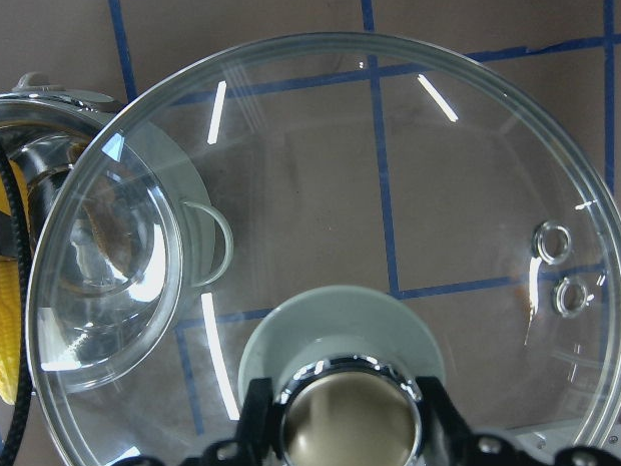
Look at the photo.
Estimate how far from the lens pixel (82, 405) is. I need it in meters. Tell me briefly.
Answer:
The camera is separated from pixel (82, 405) by 0.206 meters.
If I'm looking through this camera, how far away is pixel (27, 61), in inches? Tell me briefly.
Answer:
The distance from the camera to pixel (27, 61) is 17.8 inches.
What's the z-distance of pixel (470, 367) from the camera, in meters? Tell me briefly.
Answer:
Measured from the camera, pixel (470, 367) is 0.458 meters away.
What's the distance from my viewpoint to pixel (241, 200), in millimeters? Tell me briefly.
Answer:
The distance from the camera to pixel (241, 200) is 430 millimeters.
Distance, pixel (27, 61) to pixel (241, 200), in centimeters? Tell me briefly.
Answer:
The distance from pixel (27, 61) to pixel (241, 200) is 25.6 centimeters.
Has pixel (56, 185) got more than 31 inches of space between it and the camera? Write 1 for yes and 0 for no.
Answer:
0
